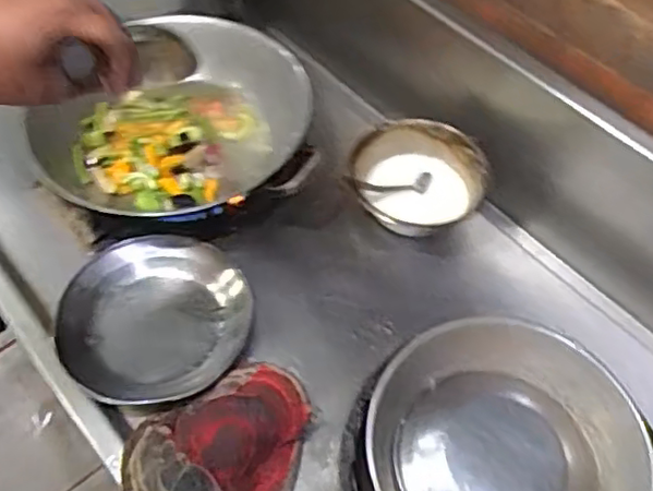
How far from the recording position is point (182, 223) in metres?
0.891

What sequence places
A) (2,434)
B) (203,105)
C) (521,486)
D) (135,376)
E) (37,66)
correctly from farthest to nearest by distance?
1. (2,434)
2. (203,105)
3. (135,376)
4. (521,486)
5. (37,66)

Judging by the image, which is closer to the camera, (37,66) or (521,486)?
(37,66)

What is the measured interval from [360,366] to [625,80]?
0.458m

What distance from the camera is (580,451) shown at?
0.705 metres

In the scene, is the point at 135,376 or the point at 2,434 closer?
the point at 135,376

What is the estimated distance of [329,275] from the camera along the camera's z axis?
86.7cm

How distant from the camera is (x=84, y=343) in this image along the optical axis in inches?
30.76

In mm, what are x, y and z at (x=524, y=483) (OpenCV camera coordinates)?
(196, 235, 677)

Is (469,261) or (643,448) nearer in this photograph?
(643,448)

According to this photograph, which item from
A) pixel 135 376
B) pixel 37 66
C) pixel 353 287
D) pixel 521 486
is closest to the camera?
pixel 37 66

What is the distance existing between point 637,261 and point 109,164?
726 millimetres

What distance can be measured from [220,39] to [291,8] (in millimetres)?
192

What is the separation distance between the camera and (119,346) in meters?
0.786

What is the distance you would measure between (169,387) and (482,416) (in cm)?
33.6

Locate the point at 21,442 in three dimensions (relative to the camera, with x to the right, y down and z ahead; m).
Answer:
(-0.674, 0.434, 1.508)

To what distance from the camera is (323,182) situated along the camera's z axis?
91.4 cm

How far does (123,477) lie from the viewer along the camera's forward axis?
68.1 centimetres

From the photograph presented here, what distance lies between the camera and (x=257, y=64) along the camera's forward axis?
95.5 centimetres

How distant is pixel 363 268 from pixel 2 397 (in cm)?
104.0

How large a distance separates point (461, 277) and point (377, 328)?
0.136 m

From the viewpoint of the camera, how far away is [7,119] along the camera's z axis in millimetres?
945

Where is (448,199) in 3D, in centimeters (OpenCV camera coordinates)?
(16.1, -6.1, 90.2)
